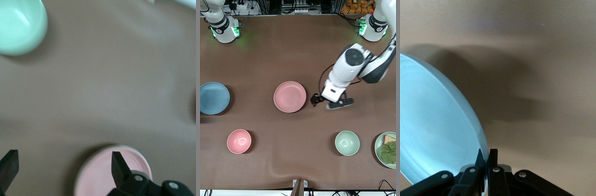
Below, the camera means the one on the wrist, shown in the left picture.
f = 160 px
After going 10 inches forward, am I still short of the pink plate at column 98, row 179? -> No.
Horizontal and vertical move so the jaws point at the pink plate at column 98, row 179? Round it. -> 2 inches right and 5 inches down, then it's aligned.
